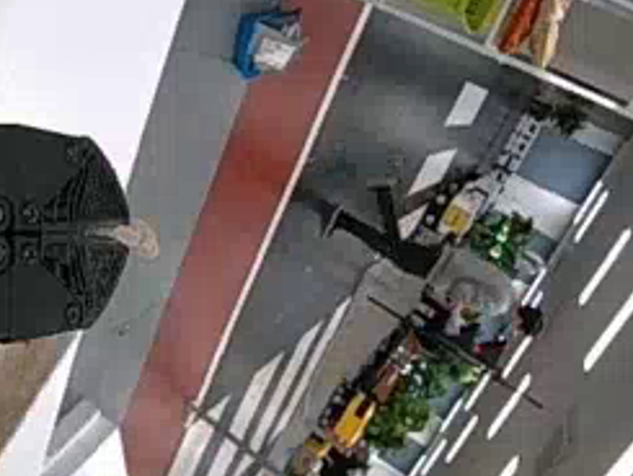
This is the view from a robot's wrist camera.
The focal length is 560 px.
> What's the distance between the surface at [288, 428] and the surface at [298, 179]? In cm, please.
503.9
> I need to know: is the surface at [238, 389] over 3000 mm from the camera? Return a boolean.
True
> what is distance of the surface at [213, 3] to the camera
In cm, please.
183.3
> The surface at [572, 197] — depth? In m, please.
13.364
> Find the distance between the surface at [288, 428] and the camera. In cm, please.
752.1
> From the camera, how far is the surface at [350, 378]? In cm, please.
1052.7
